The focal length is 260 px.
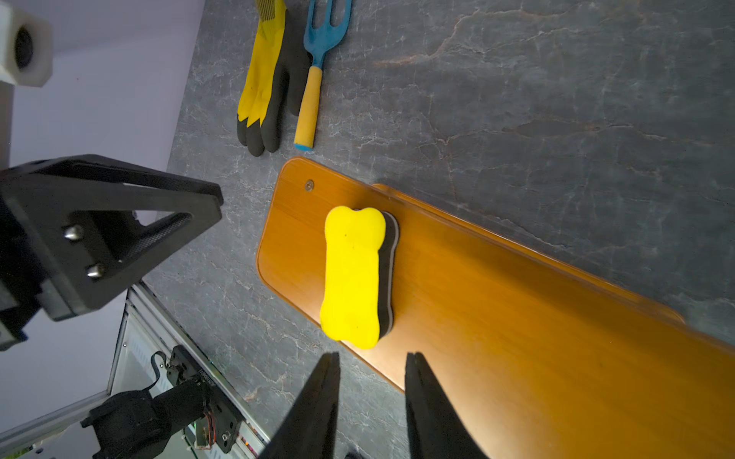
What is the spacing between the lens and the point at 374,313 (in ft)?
0.454

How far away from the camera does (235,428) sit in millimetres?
417

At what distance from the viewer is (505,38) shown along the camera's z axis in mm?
256

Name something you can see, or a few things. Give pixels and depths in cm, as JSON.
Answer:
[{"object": "yellow-and-black glove", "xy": [262, 80], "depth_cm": 37.4}, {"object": "blue garden fork", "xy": [318, 60], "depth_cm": 34.5}]

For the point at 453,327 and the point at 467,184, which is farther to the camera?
the point at 467,184

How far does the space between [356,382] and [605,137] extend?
0.353 metres

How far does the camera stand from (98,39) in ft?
1.339

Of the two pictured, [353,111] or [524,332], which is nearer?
[524,332]

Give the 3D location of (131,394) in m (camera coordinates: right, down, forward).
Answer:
(-0.349, 0.234, 0.377)

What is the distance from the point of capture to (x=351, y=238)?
0.471ft

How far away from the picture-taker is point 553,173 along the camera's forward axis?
0.238 m

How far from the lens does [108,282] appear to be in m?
0.133

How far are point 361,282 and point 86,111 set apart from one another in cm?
58.1

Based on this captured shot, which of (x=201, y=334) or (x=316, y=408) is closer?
(x=316, y=408)

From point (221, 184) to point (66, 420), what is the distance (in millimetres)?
636

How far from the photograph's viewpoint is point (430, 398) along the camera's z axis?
0.073 meters

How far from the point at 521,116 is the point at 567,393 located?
8.76 inches

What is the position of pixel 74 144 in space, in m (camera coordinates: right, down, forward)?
(-0.493, -0.122, 0.429)
